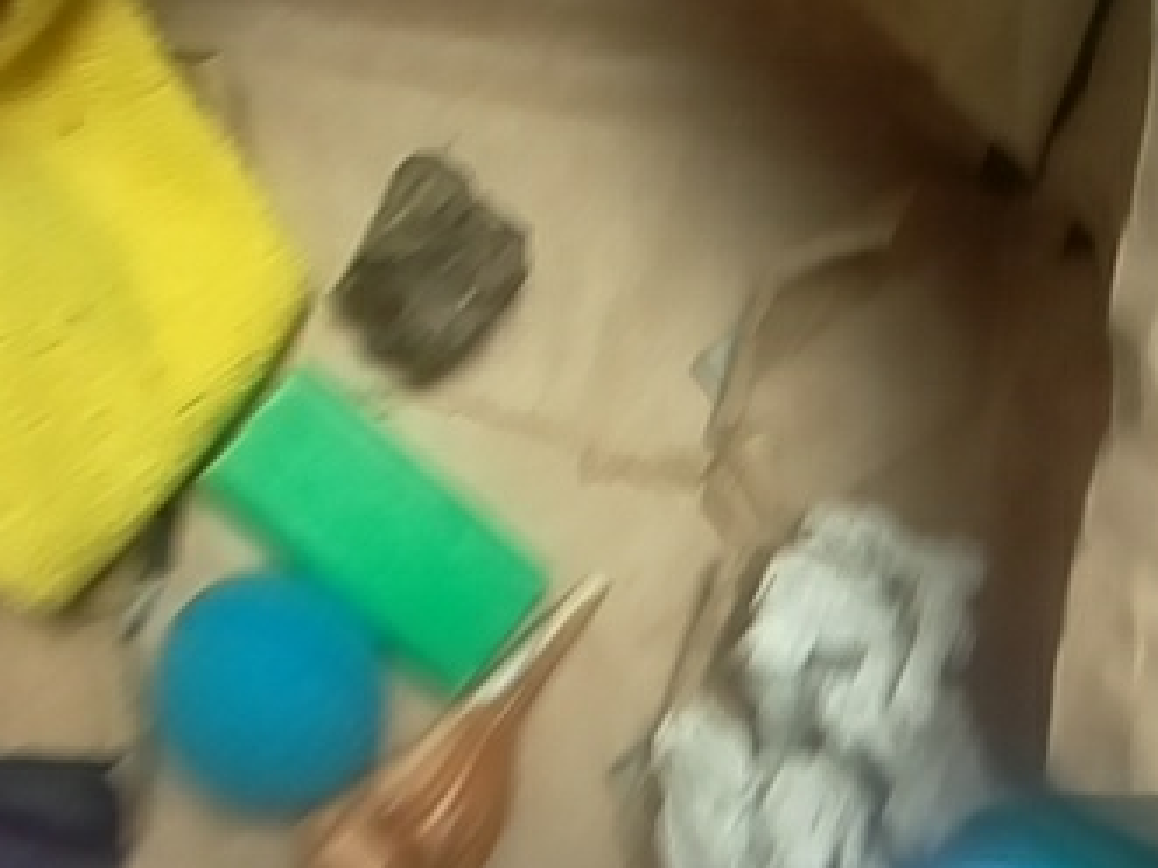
Operator: What's the actual width across the blue ball near (271,673)? Answer in cm. Use a full sentence.
Robot: Measured across, the blue ball near (271,673) comes to 3.9 centimeters.
Operator: How far away does the blue ball near (271,673) sit from the point where this was shot? Answer in cm. Use a full sentence.
Robot: Measured from the camera, the blue ball near (271,673) is 19.1 centimeters away.
